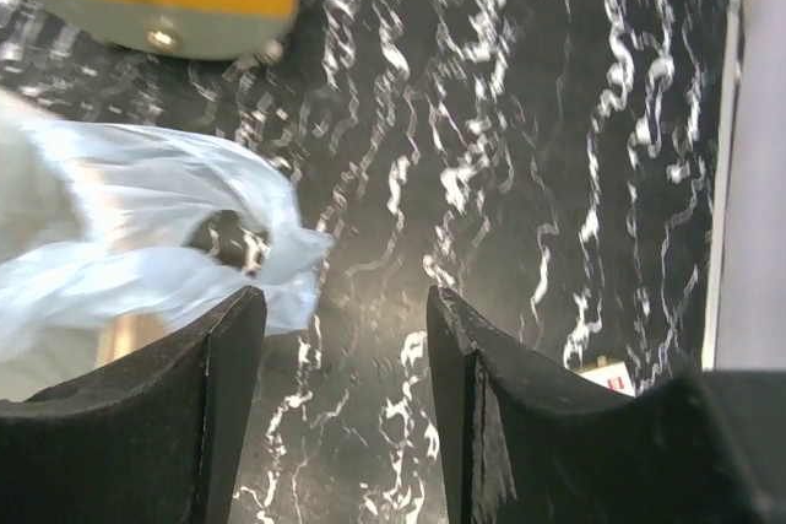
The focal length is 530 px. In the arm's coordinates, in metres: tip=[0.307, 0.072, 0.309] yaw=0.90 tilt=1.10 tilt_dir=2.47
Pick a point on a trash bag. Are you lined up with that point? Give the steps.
Trash bag: at (27, 214)
Where the gripper would land if lowered vertically: (358, 338)
Gap right in the picture ≈ -0.165 m
Gap up in the picture ≈ 0.057 m
Picture right, in the arm's axes = (cos(yaw), sin(yaw)) = (cos(0.90), sin(0.90)) = (0.622, 0.783)
Picture up, in the arm's axes = (-sin(yaw), cos(yaw)) = (-0.783, 0.622)
Move = gap right × picture right + gap up × picture up = -0.165 × (0.622, 0.783) + 0.057 × (-0.783, 0.622) = (-0.147, -0.094) m
Target = tip + move = (0.307, 0.072) + (-0.147, -0.094) = (0.160, -0.022) m
Length of the move = √((-0.147)² + (-0.094)²) = 0.174 m
Lined up (within 0.02 m)? 0.174 ≥ 0.02, so no
